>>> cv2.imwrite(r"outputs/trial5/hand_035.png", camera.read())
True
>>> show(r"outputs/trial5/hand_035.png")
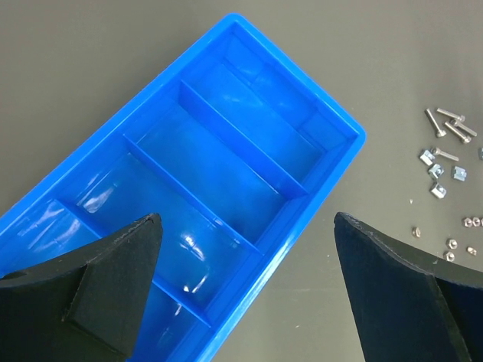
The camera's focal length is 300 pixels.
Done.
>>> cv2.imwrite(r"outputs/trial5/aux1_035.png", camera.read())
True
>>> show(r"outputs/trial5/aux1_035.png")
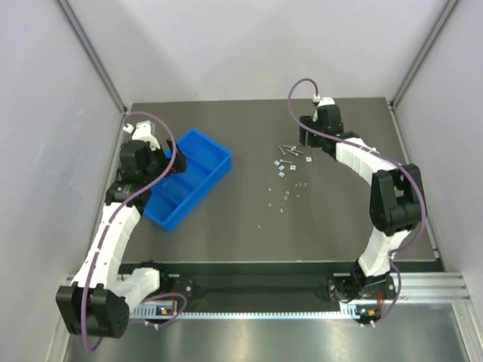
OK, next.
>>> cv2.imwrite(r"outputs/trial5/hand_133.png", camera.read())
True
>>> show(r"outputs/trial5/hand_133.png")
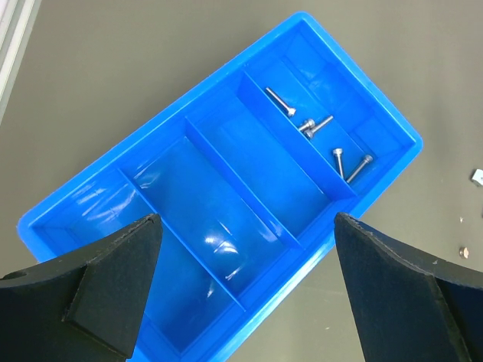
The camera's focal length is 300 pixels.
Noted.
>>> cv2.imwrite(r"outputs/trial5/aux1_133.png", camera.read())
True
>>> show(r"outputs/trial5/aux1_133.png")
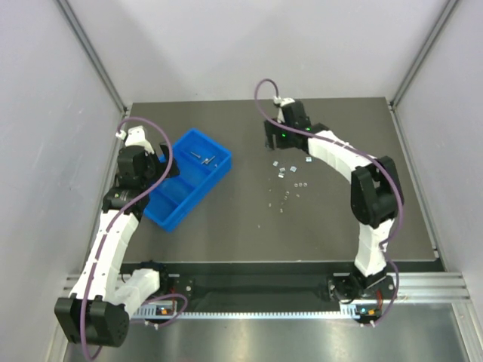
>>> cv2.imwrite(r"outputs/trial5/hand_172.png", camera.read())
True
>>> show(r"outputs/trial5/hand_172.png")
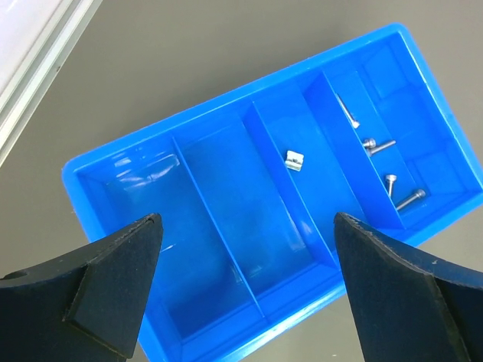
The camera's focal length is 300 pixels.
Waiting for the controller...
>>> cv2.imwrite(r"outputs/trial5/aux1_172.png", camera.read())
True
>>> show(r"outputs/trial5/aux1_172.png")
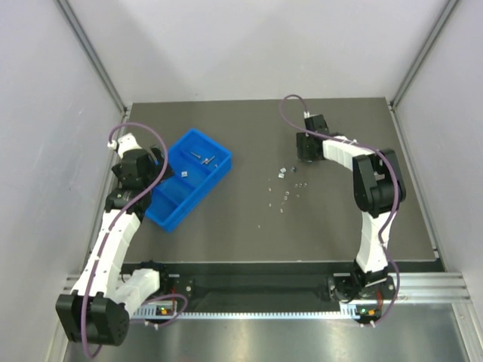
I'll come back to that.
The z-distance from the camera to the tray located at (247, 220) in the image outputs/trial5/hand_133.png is 0.351 m.
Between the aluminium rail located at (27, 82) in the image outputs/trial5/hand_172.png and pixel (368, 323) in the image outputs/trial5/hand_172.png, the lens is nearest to pixel (368, 323) in the image outputs/trial5/hand_172.png.
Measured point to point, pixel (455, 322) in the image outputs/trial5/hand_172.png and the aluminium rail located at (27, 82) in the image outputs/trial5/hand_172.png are 0.426 m apart.
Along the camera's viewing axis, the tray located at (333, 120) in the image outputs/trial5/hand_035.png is 0.332 m out.
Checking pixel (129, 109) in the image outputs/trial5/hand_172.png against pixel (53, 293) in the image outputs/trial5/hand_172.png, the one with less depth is pixel (53, 293) in the image outputs/trial5/hand_172.png.
